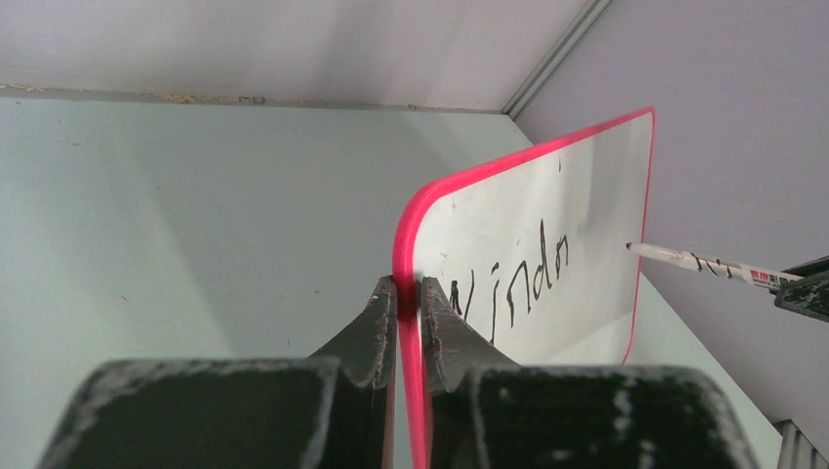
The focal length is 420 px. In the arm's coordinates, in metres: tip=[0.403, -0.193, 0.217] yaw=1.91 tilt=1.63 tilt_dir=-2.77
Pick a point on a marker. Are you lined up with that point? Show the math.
Marker: at (761, 277)
Spot straight below the gripper: (268, 457)
Gap right in the image ≈ 0.199 m
Gap up in the image ≈ 0.052 m
Image right, in the arm's axes = (cos(yaw), sin(yaw)) = (cos(1.91), sin(1.91)) = (-0.333, 0.943)
Image up, in the arm's axes = (-sin(yaw), cos(yaw)) = (-0.943, -0.333)
Move = gap right × image right + gap up × image up = 0.199 × (-0.333, 0.943) + 0.052 × (-0.943, -0.333) = (-0.115, 0.170) m
New position = tip + move = (0.403, -0.193) + (-0.115, 0.170) = (0.288, -0.023) m
Length of the move = √((-0.115)² + 0.170²) = 0.205 m
Lined up (within 0.02 m)? 0.205 ≥ 0.02, so no
